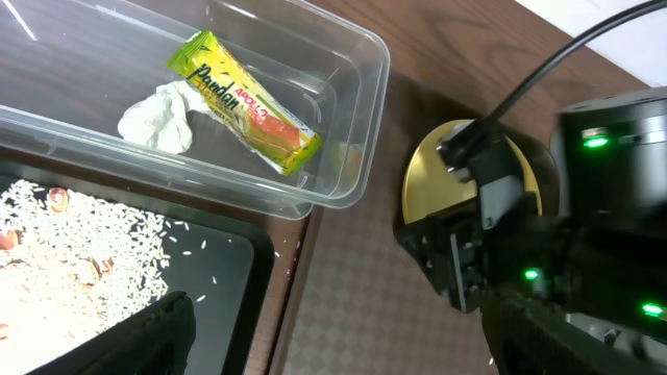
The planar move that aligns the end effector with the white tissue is 13 centimetres left and 0 centimetres up.
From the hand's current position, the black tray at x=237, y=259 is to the left.
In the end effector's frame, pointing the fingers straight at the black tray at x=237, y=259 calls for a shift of 8 centimetres left and 11 centimetres down.
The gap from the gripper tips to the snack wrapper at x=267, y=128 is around 23 centimetres.
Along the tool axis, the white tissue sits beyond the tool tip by 17 centimetres.
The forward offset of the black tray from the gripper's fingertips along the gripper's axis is 16 centimetres.
